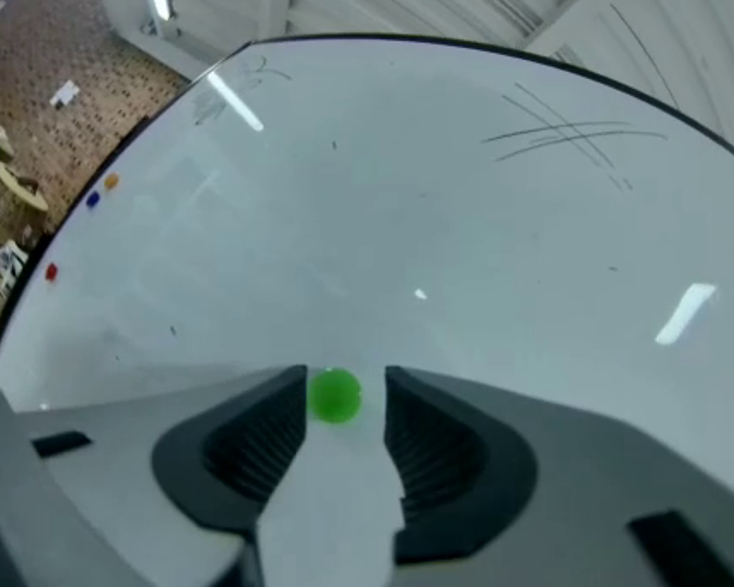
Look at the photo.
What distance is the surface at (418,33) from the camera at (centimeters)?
98.0
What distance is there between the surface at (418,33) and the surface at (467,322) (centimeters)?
168.2
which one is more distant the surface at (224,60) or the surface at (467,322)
surface at (224,60)
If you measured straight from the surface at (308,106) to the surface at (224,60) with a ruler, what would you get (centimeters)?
35.8
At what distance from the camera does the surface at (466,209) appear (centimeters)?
16.7
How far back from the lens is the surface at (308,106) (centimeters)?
23.1
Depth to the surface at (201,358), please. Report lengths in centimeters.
16.2
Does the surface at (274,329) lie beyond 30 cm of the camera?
No.
